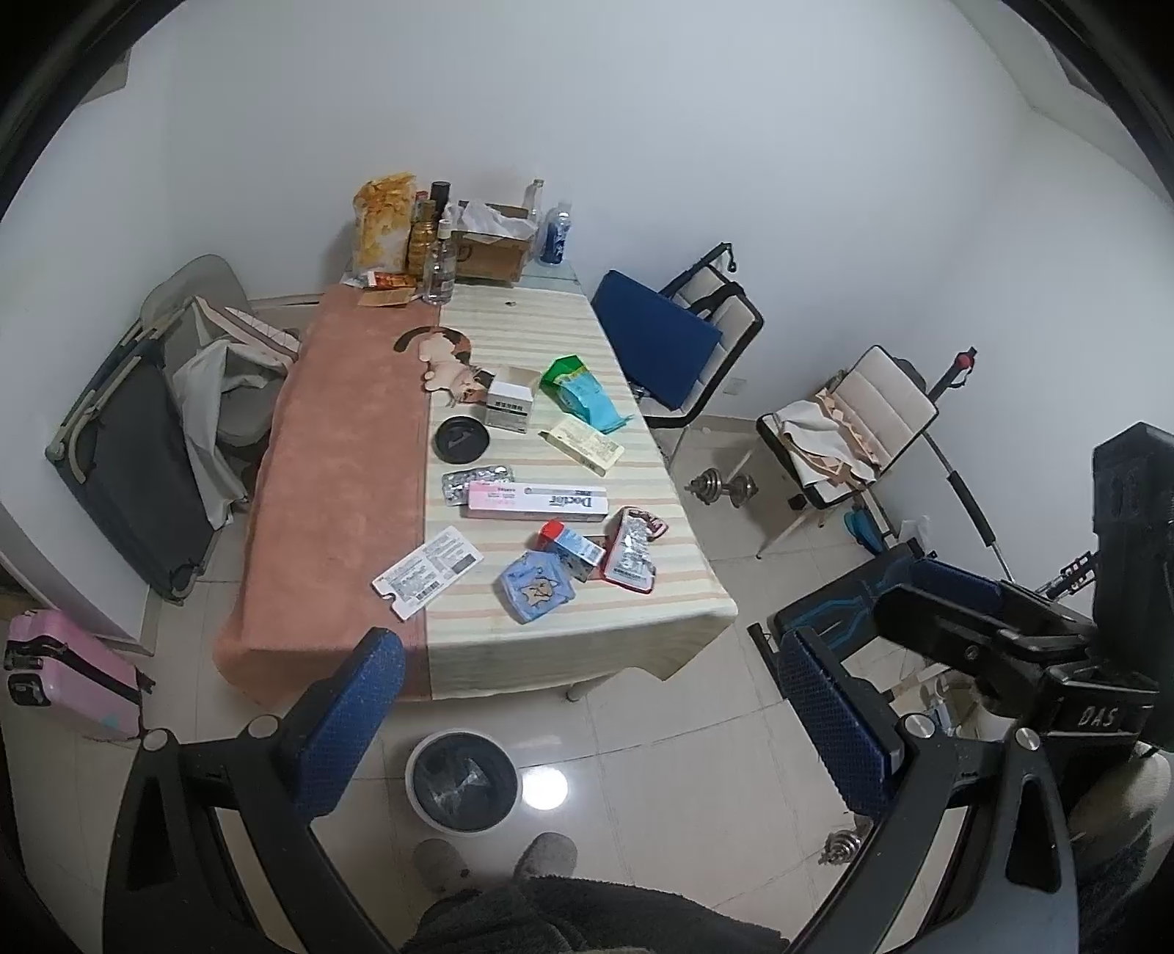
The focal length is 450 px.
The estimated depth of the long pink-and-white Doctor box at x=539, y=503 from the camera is 0.655 m.
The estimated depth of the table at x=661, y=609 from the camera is 0.624 m.
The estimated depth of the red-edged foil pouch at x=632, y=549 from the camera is 0.643 m.
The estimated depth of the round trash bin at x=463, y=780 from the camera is 0.932 m.
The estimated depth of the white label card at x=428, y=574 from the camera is 0.556 m.
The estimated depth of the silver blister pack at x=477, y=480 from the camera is 0.673 m.
